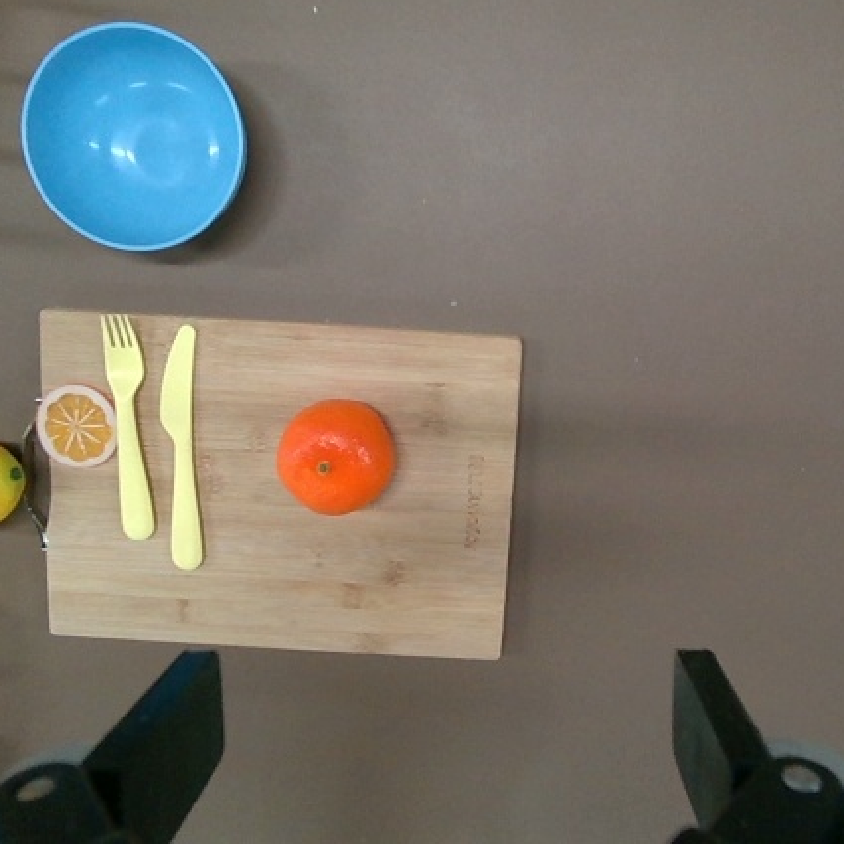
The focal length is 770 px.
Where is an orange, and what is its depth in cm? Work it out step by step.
Position in the image: (335, 455)
Opposite edges: (277, 457), (396, 457)
Size in pixels = 396 − 277 = 119 px
Actual size ≈ 7.5 cm
Depth = focal length × actual size ÷ size in pixels = 770 × 7.5 ÷ 119 = 48.5 cm
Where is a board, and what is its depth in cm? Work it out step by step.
Position in the image: (431, 550)
Opposite edges: (51, 471), (513, 501)
Size in pixels = √((513 − 51)² + (501 − 471)²) = 463 px
Actual size ≈ 32.8 cm
Depth = focal length × actual size ÷ size in pixels = 770 × 32.8 ÷ 463 = 54.5 cm
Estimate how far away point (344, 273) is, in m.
0.533
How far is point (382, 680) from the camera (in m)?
0.579
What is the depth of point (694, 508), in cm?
56.1
